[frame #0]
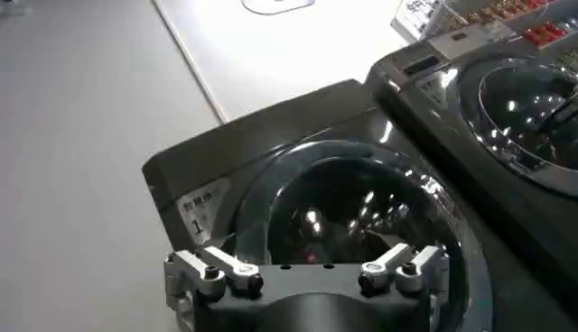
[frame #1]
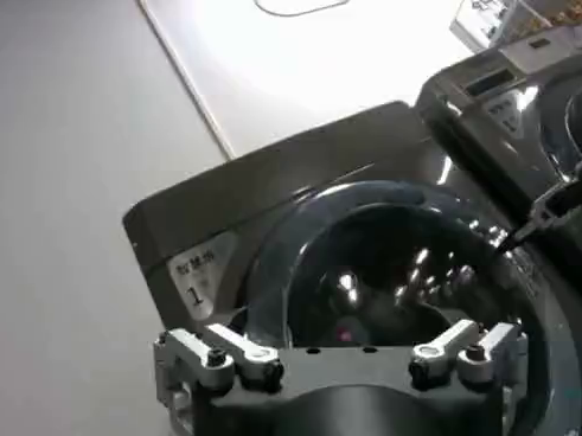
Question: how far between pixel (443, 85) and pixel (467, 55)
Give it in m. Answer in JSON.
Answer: {"result_m": 1.74}

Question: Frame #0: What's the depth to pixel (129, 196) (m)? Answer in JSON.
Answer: {"result_m": 1.46}

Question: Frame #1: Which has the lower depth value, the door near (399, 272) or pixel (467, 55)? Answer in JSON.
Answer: {"result": "door near (399, 272)"}

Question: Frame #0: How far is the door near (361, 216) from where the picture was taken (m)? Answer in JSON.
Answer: {"result_m": 0.72}

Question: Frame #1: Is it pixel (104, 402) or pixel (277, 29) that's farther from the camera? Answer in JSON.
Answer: {"result": "pixel (277, 29)"}

